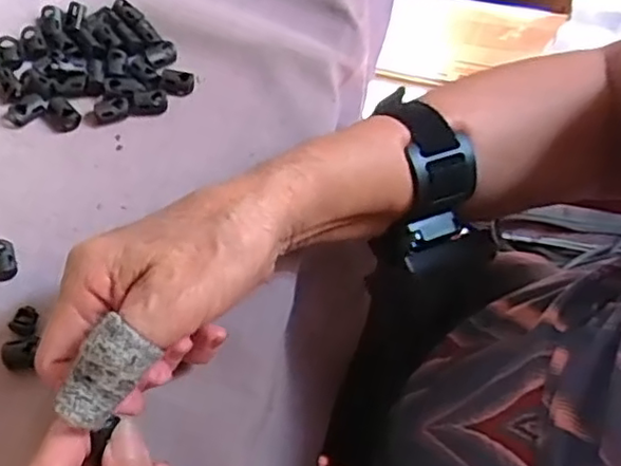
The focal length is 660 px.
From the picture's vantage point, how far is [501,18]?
1.082 metres

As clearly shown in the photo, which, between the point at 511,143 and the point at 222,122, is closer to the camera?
the point at 511,143

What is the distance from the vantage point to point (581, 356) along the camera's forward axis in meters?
0.309

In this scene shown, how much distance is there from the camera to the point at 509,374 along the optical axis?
32.4cm

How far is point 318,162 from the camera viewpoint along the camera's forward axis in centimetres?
28.4

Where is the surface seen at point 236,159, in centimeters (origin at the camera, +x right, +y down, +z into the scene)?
(-4.4, -4.2, 37.8)

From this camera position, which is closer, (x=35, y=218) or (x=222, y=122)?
(x=35, y=218)

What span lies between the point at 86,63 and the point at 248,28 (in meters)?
0.105

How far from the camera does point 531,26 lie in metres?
1.096

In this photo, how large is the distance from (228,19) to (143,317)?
0.837 feet

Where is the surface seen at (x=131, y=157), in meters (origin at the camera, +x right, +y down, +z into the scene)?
(-0.103, -0.043, 0.367)

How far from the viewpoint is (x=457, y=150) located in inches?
12.88

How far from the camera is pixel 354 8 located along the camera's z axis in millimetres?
457

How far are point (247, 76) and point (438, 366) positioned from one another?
204 millimetres

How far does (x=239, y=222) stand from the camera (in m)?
0.254

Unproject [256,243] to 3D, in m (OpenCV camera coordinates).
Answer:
(-0.022, 0.004, 0.255)

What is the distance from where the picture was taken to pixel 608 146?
1.178 feet

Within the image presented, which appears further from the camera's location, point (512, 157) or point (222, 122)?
point (222, 122)

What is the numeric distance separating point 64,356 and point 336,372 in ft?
0.643

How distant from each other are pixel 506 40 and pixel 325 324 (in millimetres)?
856

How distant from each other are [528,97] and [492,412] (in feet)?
0.509
